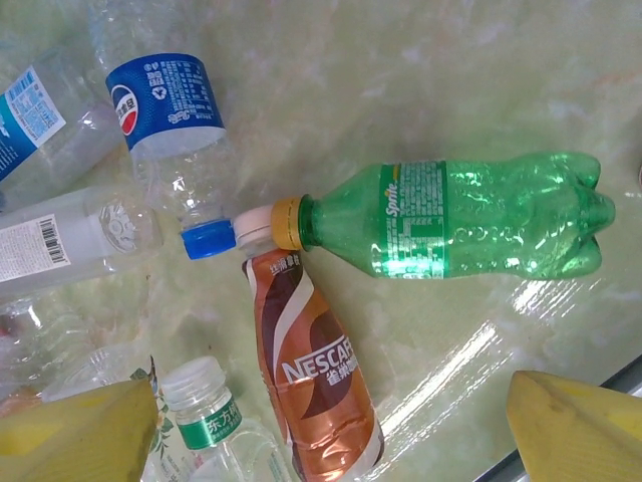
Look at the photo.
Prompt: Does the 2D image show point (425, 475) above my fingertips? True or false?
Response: False

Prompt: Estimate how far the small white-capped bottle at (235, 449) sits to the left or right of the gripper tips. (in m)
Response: Left by 0.063 m

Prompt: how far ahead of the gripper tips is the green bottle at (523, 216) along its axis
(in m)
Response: 0.093 m

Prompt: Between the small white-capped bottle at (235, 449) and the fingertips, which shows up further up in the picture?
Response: The fingertips

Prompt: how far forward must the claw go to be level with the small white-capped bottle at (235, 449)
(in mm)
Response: 113 mm

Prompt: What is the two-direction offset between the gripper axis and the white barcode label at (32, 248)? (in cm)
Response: Left by 18.7 cm and down by 3.5 cm

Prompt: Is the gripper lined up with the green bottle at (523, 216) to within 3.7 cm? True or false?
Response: False

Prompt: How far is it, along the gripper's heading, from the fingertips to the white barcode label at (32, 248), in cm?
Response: 15.2 cm

